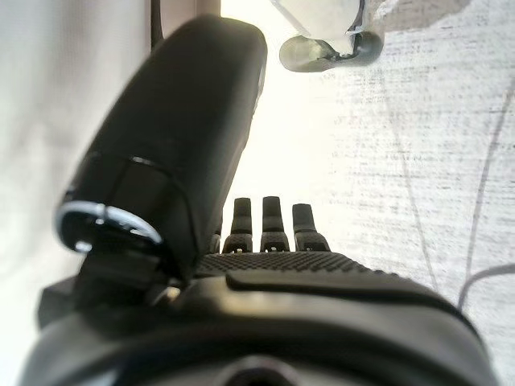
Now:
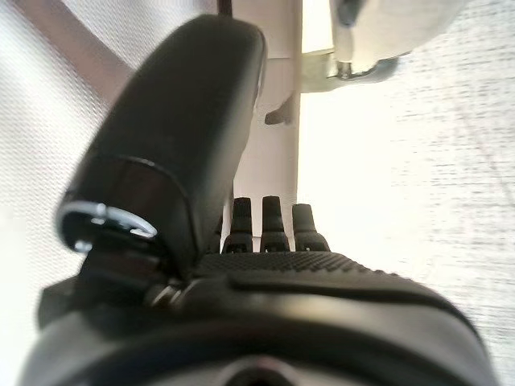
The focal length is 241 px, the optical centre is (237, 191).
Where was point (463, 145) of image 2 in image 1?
[355, 125]
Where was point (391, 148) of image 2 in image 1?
[304, 124]
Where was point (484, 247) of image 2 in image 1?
[368, 209]
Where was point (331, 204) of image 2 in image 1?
[261, 168]
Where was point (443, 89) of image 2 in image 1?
[343, 77]
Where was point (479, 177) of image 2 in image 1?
[366, 151]
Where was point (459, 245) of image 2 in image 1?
[350, 206]
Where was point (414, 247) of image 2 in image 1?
[318, 206]
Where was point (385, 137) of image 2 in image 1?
[301, 114]
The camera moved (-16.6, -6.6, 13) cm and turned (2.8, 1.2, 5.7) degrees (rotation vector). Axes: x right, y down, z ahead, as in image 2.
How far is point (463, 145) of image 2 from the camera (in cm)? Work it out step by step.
In image 1: (355, 125)
Lens distortion: small
Without the rotation = (355, 125) rotated by (-2.8, -1.2, -5.7) degrees = (341, 127)
Disparity in x = 341 - 463 = -122 px
Pixels from centre = 341 - 237 = 104 px
Depth = (focal length × move right - pixels from centre × move ahead) / disparity = (241 × (-16.6) - 104 × 13) / (-122) = (-4000.6 - 1352) / (-122) = -5352.6 / (-122) = 43.9 cm
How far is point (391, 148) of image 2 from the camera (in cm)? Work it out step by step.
In image 1: (304, 124)
Lens distortion: small
Without the rotation = (304, 124) rotated by (-2.8, -1.2, -5.7) degrees = (292, 131)
Disparity in x = 292 - 391 = -99 px
Pixels from centre = 292 - 237 = 55 px
Depth = (focal length × move right - pixels from centre × move ahead) / disparity = (241 × (-16.6) - 55 × 13) / (-99) = (-4000.6 - 715) / (-99) = -4715.6 / (-99) = 47.6 cm
